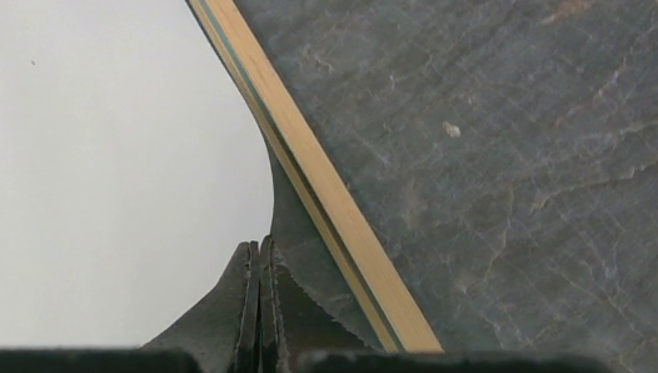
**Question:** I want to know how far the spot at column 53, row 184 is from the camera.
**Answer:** Roughly 0.274 metres.

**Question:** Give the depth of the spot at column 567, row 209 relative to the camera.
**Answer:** Roughly 0.282 metres.

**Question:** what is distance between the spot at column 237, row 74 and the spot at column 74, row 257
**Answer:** Roughly 0.133 metres.

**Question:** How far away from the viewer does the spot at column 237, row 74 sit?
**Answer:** Roughly 0.304 metres.

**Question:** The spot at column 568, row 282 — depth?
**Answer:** Roughly 0.267 metres.

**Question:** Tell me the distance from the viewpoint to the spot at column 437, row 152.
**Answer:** Roughly 0.292 metres.

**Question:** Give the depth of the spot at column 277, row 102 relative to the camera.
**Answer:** Roughly 0.278 metres.

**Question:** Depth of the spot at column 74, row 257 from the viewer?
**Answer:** Roughly 0.259 metres.

